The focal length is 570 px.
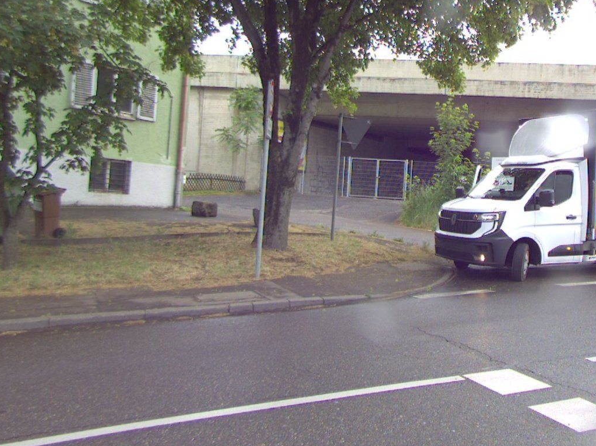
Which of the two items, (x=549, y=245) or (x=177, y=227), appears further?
(x=177, y=227)

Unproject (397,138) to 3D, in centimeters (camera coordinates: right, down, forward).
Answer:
(819, -670, 4624)

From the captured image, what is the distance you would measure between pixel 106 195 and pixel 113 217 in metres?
3.83

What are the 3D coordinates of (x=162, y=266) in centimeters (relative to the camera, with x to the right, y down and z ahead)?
(-217, 68, 1000)

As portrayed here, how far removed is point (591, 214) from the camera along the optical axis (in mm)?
10521

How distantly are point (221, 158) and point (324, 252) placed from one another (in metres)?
22.9

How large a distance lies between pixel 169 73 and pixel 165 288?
1150 cm

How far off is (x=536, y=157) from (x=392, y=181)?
117 feet

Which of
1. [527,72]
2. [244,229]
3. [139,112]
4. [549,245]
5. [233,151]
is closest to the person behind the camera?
[549,245]

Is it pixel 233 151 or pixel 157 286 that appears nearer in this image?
pixel 157 286

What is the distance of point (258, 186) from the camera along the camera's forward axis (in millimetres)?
9813

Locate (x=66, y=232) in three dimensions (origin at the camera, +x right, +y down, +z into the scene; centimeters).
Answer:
(-422, 14, 1155)

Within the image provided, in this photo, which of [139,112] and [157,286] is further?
[139,112]

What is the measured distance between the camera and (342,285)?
352 inches

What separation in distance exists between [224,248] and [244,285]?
97.9 inches

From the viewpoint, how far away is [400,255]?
471 inches

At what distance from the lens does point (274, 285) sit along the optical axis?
8809 mm

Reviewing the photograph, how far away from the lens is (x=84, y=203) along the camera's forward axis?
17110mm

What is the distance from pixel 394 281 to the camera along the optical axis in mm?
9478

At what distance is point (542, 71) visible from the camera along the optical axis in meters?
27.6

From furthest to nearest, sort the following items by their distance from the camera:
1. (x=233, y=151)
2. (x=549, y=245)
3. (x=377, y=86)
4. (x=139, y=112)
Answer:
(x=233, y=151) → (x=377, y=86) → (x=139, y=112) → (x=549, y=245)

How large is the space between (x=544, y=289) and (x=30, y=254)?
901 centimetres

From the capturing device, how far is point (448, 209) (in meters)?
10.8
